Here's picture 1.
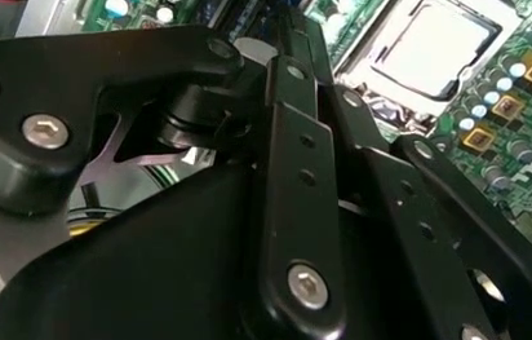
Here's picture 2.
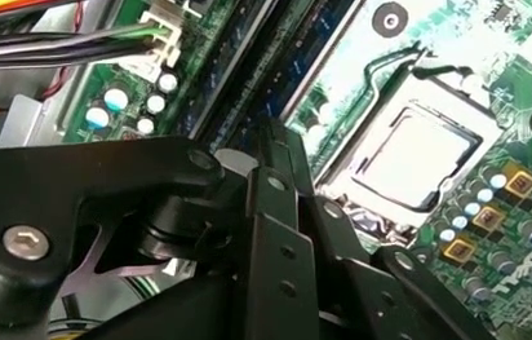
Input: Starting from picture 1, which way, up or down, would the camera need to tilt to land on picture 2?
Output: Up
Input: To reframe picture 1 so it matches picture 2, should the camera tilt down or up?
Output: Up
